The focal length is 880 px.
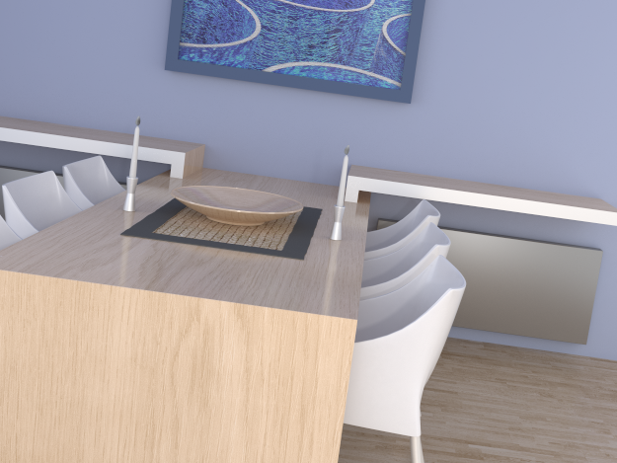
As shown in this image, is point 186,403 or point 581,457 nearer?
point 186,403

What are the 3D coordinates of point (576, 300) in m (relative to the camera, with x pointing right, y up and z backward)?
(1.38, -0.36, -4.46)

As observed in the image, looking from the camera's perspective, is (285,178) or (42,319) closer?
(42,319)

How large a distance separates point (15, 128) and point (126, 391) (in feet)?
7.37

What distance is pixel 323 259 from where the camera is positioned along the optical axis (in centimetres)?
285

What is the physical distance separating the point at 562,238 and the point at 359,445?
186cm

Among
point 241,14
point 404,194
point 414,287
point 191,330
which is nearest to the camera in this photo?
point 191,330

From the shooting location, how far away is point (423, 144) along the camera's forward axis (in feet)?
14.6

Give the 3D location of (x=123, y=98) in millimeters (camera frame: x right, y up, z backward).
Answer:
(-948, 688, -4542)

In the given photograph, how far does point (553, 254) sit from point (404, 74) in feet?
3.91

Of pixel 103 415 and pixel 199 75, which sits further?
pixel 199 75

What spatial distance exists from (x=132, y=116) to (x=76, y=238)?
195 centimetres

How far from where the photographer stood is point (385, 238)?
4.00 meters

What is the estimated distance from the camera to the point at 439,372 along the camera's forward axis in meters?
4.07

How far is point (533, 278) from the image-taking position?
4455 mm

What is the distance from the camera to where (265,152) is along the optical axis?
179 inches

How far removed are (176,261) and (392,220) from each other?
2.07 meters

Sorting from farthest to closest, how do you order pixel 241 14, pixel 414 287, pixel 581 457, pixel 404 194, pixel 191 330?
pixel 241 14 → pixel 404 194 → pixel 581 457 → pixel 414 287 → pixel 191 330

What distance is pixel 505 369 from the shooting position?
13.8 ft

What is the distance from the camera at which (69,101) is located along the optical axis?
4570 mm

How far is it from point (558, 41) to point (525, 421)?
190 centimetres

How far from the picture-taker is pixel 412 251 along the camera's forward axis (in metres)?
3.40

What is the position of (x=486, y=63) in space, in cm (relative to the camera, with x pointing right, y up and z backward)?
(90, 85, -435)
